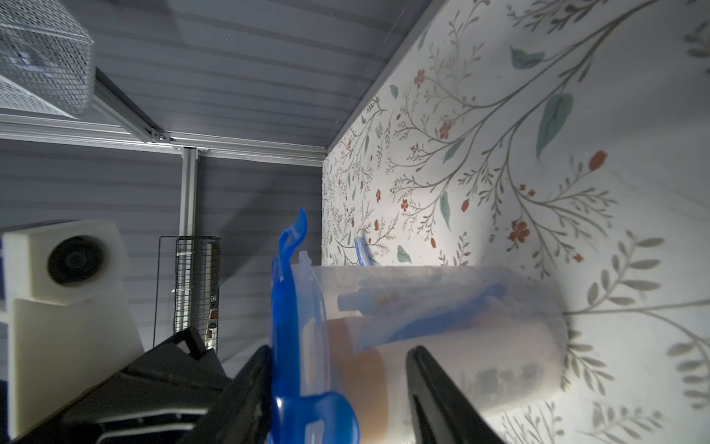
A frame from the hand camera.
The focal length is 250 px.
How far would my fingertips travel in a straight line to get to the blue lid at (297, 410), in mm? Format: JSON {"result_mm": 27}
